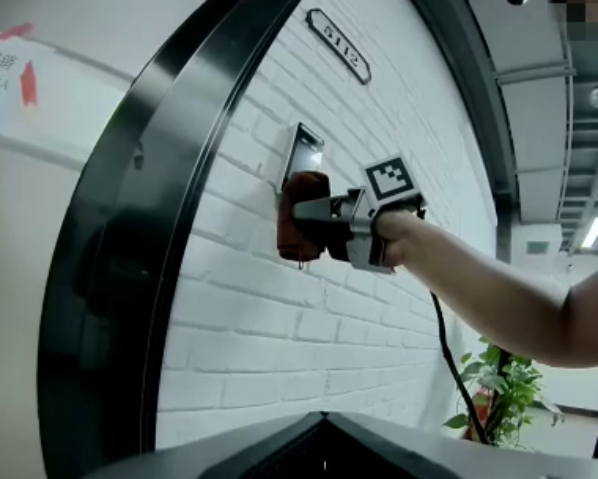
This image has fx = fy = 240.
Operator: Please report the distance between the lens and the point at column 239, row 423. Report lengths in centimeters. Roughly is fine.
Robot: That's 32 centimeters.
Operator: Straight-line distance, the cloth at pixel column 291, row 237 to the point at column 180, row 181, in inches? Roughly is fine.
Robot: Around 7 inches, point to point.
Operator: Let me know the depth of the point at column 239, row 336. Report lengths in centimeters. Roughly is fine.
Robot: The depth is 36 centimeters.
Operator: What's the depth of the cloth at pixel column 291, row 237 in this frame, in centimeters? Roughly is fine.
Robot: It's about 38 centimeters away.
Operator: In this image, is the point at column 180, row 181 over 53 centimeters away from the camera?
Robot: no
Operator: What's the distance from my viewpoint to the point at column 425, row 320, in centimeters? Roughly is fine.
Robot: Its depth is about 87 centimeters.
